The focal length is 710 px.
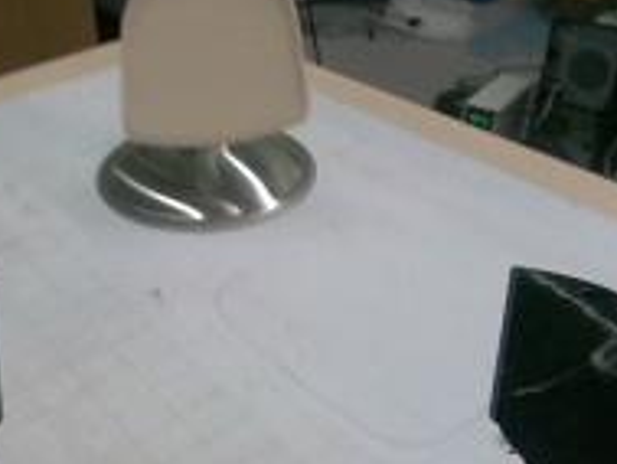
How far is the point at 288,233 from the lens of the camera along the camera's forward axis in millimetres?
426

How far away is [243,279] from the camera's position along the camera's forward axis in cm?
38.5

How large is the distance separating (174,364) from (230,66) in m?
0.162

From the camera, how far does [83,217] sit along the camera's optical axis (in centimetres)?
43.4

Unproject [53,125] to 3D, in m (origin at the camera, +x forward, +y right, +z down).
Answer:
(0.542, -0.201, -0.085)

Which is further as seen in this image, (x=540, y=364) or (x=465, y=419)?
(x=465, y=419)

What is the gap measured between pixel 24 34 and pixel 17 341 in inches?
69.97

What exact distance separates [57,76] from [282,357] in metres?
0.455

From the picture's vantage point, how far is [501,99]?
1793 millimetres

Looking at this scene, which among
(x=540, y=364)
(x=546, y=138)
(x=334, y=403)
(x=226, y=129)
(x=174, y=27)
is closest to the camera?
(x=540, y=364)

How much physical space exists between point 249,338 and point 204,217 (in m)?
0.108

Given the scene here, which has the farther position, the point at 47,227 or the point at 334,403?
the point at 47,227

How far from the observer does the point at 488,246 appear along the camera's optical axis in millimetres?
420

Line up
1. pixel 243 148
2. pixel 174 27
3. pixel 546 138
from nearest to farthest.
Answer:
pixel 174 27 → pixel 243 148 → pixel 546 138

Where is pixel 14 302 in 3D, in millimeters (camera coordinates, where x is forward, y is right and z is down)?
(362, -158, 37)

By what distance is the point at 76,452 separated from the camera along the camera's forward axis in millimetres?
281

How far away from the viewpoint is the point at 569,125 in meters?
1.723

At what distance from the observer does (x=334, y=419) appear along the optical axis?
0.306 m

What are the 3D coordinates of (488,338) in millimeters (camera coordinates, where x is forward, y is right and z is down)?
(356, 83, 51)

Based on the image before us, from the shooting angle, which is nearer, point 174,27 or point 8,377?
point 8,377

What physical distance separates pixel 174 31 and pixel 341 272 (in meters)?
0.155

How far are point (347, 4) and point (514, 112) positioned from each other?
1.310m

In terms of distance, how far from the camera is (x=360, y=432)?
301 mm
